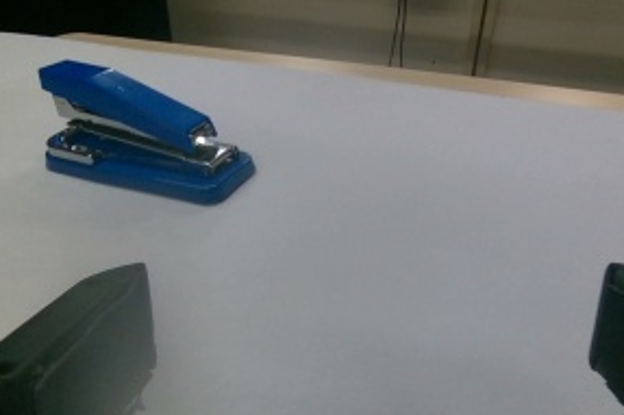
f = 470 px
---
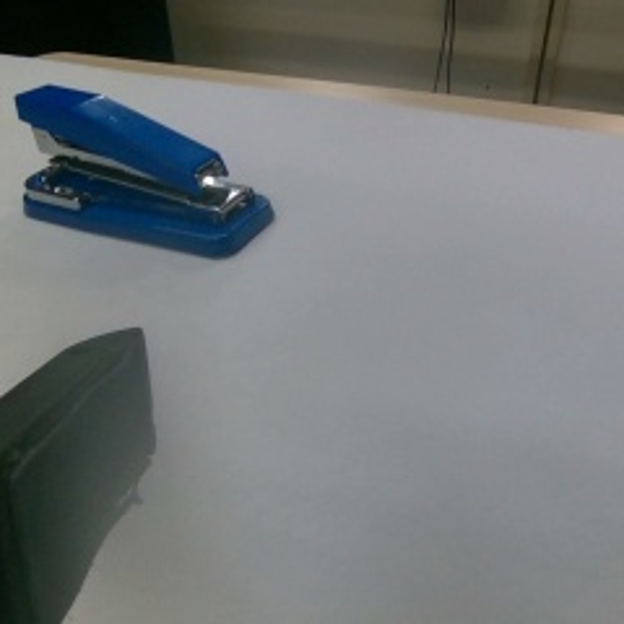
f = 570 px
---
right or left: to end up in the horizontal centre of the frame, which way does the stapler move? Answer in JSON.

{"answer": "right"}

